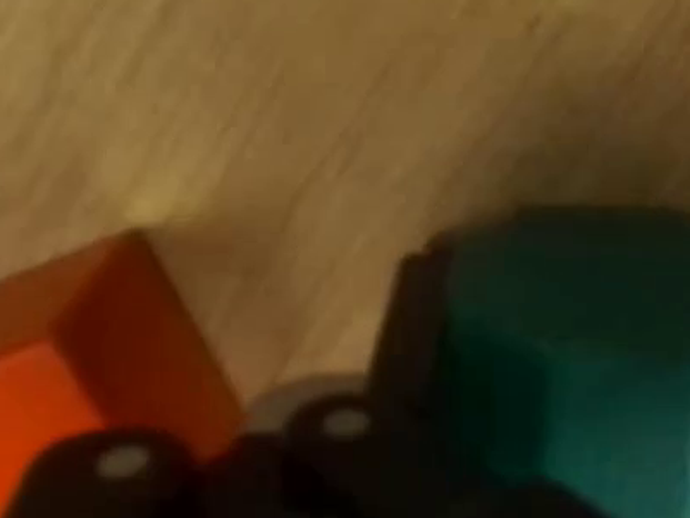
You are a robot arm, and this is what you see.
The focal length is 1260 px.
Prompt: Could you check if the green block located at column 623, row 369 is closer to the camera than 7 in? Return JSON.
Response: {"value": true}

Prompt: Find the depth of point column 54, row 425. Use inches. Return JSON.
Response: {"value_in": 5.6}

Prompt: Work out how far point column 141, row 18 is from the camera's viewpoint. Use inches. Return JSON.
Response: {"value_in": 6.0}

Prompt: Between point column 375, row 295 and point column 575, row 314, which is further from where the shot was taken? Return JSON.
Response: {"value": "point column 375, row 295"}

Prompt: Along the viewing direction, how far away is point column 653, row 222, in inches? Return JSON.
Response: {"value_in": 5.8}

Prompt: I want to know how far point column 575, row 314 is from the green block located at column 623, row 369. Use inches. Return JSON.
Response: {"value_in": 0.4}

